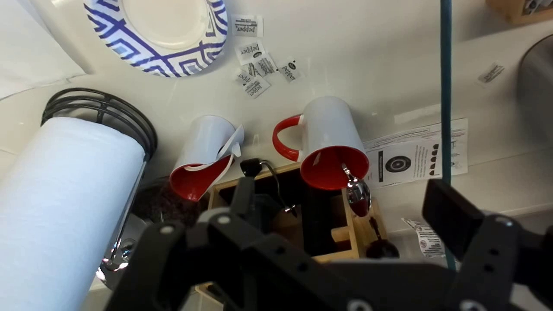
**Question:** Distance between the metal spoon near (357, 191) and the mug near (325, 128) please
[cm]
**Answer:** 9.4

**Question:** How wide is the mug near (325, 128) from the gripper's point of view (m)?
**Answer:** 0.090

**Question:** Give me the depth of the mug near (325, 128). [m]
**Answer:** 0.412

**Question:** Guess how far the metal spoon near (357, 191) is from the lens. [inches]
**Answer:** 16.4

